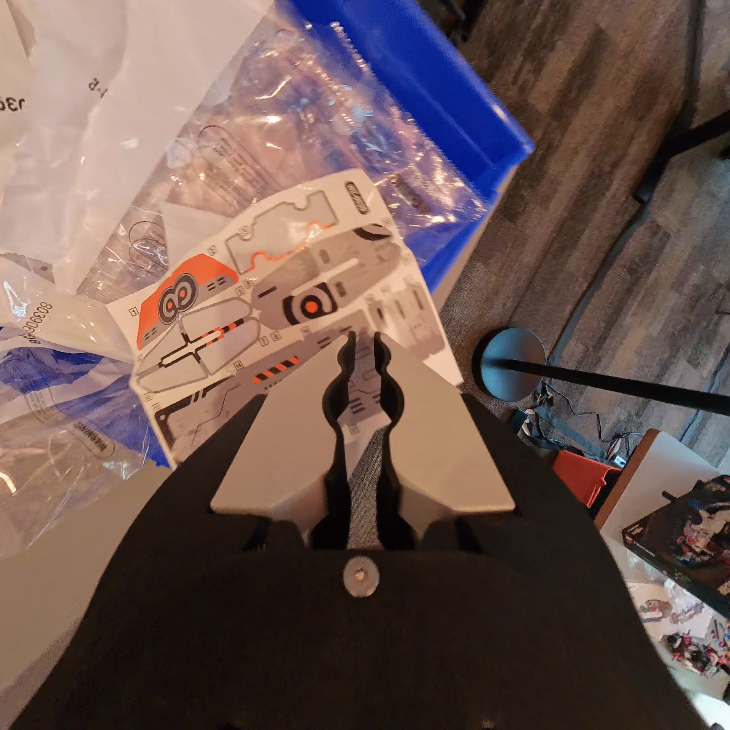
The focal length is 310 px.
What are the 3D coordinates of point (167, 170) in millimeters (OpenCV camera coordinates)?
(-98, -96, 152)

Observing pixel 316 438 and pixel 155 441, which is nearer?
pixel 316 438

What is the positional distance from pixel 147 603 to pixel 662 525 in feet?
4.663

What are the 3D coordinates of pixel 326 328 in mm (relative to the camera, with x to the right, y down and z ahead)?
(-19, -18, 153)

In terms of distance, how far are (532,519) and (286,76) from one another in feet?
0.675

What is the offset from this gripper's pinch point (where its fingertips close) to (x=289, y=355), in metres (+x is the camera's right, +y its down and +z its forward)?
(-0.039, 0.010, 0.001)

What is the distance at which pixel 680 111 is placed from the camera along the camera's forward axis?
159.2cm

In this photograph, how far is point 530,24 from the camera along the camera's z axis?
1.323 metres

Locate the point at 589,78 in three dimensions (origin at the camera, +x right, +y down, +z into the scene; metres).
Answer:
(1.043, -1.329, 1.421)

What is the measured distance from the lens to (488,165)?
20.0 cm

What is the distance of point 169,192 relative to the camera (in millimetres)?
156

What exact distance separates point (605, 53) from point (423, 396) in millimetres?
2260

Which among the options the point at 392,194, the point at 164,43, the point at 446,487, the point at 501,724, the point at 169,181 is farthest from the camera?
the point at 392,194

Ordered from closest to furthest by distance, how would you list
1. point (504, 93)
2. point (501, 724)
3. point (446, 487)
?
point (501, 724) → point (446, 487) → point (504, 93)

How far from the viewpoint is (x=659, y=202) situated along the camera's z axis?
162.0cm

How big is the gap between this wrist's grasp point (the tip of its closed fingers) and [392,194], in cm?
9.0

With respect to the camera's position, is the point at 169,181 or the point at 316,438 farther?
the point at 169,181

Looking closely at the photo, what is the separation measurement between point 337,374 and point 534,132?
1835 mm

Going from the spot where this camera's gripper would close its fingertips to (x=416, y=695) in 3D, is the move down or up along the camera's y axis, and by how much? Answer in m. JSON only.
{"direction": "down", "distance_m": 0.056}

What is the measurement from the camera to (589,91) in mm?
1428

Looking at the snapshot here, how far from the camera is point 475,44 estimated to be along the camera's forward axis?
127.8cm

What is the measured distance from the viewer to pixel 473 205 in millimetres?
182

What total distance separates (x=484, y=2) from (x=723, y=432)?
9.016 ft

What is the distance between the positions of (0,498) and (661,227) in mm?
2488

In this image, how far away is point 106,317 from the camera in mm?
173

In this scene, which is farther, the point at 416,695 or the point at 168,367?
the point at 168,367

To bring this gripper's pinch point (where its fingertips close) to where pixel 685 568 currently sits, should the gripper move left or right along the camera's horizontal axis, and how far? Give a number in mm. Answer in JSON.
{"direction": "right", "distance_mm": 887}
